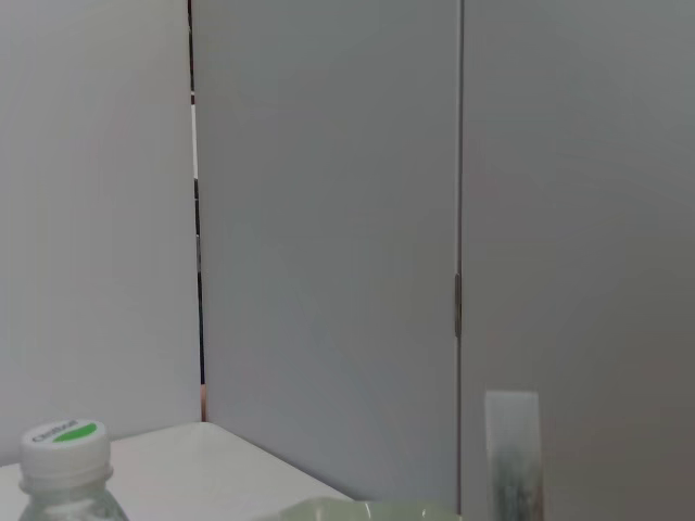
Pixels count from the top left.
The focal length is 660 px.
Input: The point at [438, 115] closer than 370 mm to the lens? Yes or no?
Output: no
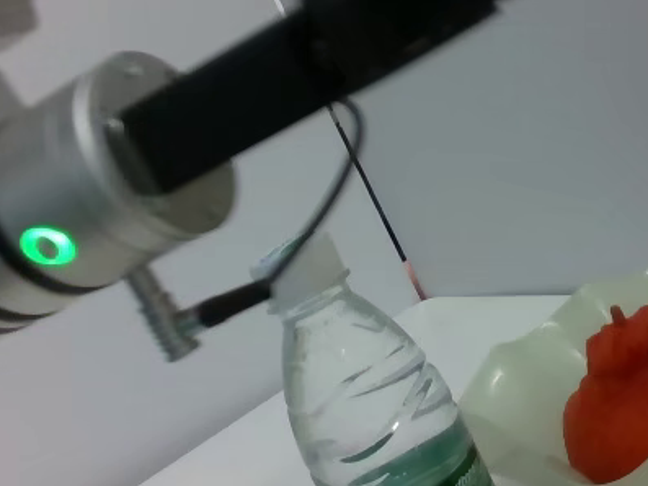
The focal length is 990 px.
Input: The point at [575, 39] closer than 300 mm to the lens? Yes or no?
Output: no
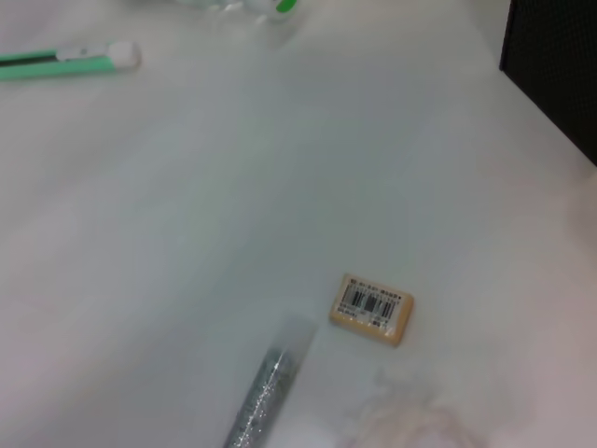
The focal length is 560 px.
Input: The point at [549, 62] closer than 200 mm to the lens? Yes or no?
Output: no
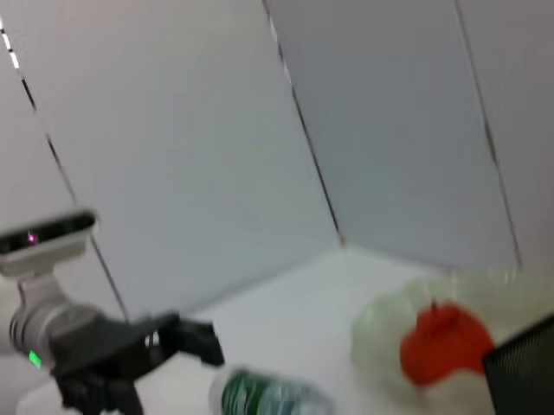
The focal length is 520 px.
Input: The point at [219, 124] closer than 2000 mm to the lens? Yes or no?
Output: yes
